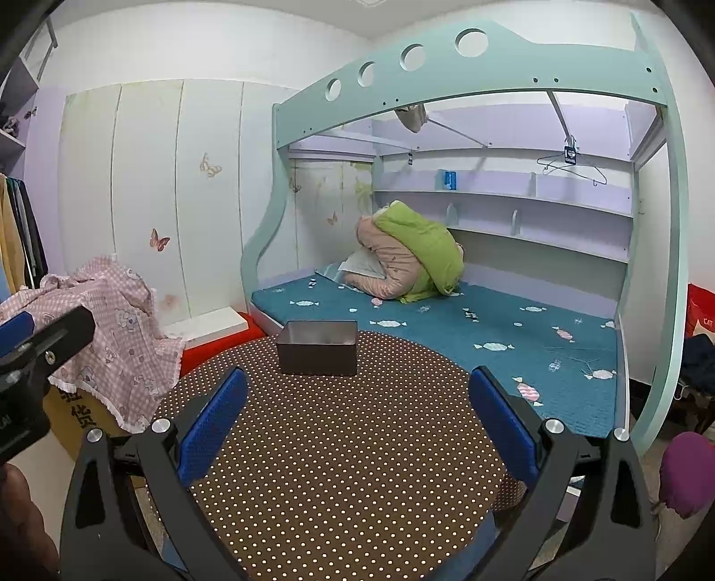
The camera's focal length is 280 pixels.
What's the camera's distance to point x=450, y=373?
Approx. 18.5 inches
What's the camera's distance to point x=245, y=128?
Approx. 54.3 inches
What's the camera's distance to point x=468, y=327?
Approx. 47.9 inches
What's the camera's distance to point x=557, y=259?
Approx. 50.9 inches
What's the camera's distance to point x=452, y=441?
Approx. 12.7 inches
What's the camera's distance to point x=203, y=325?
Approx. 53.2 inches
